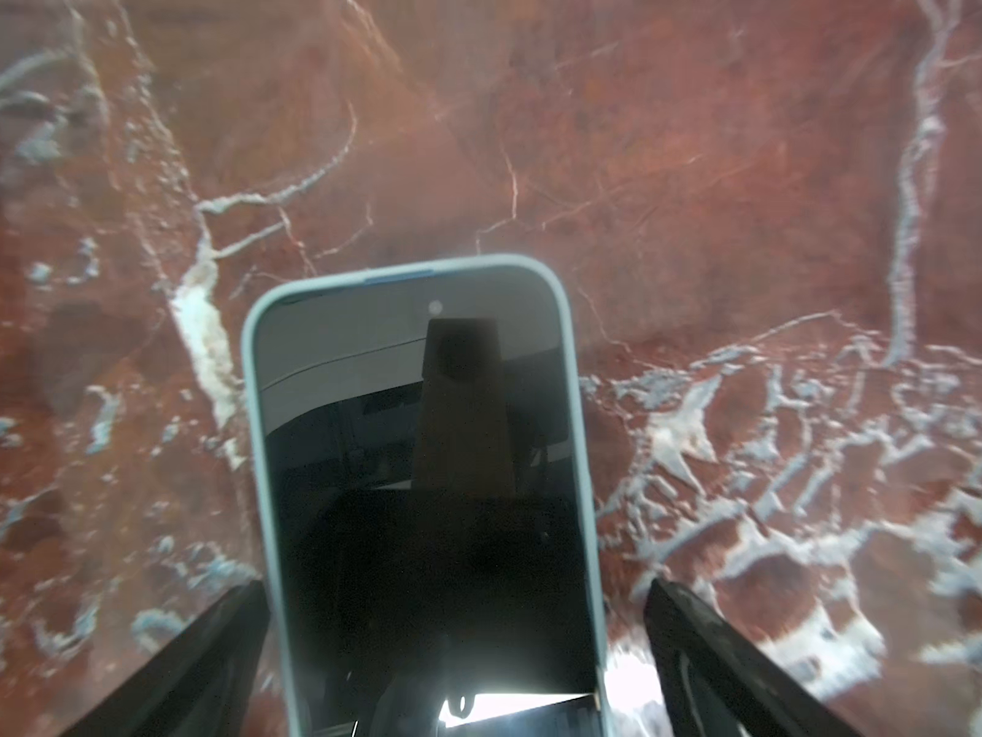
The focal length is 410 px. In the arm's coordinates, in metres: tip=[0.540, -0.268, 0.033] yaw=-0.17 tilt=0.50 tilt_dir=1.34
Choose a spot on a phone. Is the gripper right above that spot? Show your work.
Phone: at (421, 451)
Where the gripper would land: (455, 596)
Gap right in the picture ≈ -0.008 m
Gap up in the picture ≈ 0.032 m
Picture right, in the arm's axes = (cos(yaw), sin(yaw)) = (cos(-0.17), sin(-0.17)) = (0.986, -0.169)
Picture up, in the arm's axes = (-sin(yaw), cos(yaw)) = (0.169, 0.986)
Move = gap right × picture right + gap up × picture up = -0.008 × (0.986, -0.169) + 0.032 × (0.169, 0.986) = (-0.002, 0.033) m
New position = tip + move = (0.540, -0.268) + (-0.002, 0.033) = (0.538, -0.235) m
Distance to move = √((-0.002)² + 0.033²) = 0.033 m
Lined up (within 0.02 m)? 0.033 ≥ 0.02, so no
